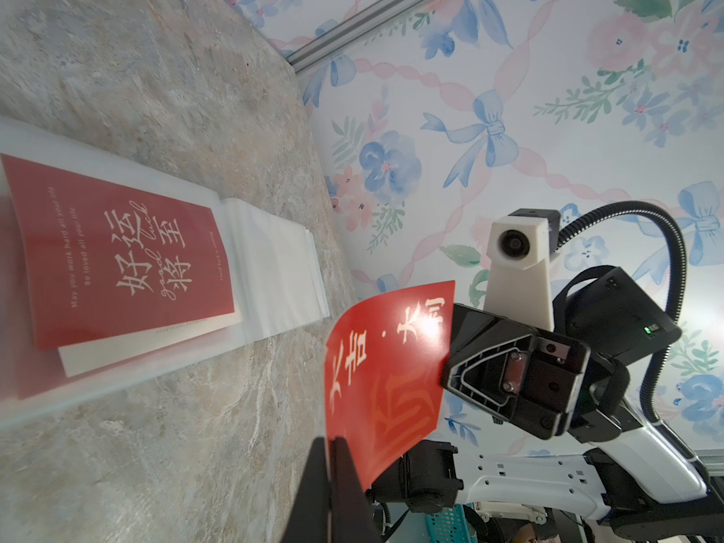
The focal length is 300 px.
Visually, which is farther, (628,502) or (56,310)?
(628,502)

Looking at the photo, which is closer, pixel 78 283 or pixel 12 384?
pixel 12 384

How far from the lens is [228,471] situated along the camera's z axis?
0.248 metres

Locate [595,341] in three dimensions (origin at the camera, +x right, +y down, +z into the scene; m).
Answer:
(0.193, 0.056, 0.276)

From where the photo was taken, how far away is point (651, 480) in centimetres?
38.2

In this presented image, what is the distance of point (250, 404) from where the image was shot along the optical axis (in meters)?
0.294

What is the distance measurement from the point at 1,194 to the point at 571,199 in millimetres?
804

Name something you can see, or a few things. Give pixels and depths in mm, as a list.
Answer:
- photo album [274,263]: 369 mm

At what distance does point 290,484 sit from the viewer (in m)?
0.326

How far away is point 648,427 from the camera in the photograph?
0.348m

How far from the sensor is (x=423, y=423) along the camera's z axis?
182 millimetres

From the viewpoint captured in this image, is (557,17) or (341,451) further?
(557,17)

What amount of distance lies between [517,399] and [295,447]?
0.827 feet

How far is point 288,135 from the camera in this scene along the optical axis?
0.552m

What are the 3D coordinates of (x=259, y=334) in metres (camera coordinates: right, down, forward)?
(-0.103, 0.060, 0.294)

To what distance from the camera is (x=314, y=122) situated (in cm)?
73.4

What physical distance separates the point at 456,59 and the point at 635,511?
2.461ft

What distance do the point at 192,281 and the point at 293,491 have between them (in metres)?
0.256
